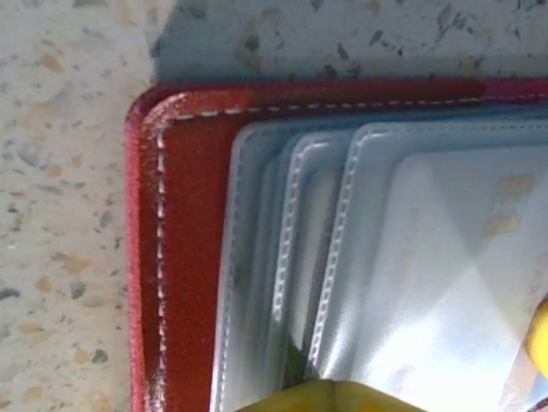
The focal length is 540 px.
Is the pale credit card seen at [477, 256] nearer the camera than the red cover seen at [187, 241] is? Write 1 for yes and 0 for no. 0
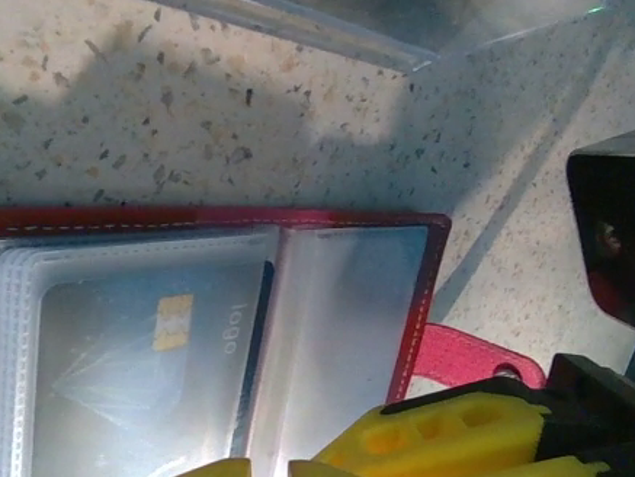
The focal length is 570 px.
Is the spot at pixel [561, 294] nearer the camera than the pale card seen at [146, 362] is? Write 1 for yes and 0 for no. 0
